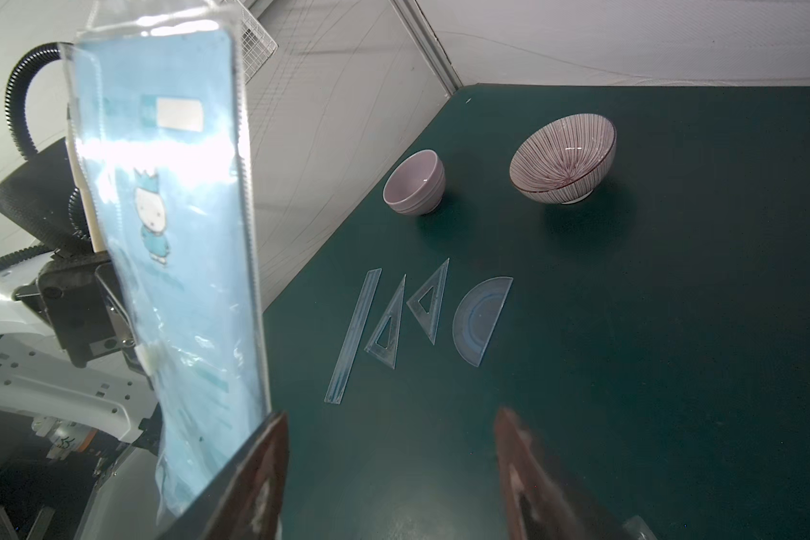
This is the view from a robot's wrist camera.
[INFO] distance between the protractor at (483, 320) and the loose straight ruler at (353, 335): 21.5 centimetres
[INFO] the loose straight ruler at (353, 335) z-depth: 50.7 centimetres
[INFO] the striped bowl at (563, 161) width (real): 13.0 centimetres
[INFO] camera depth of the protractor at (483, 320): 37.7 centimetres
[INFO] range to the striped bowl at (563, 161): 40.7 centimetres
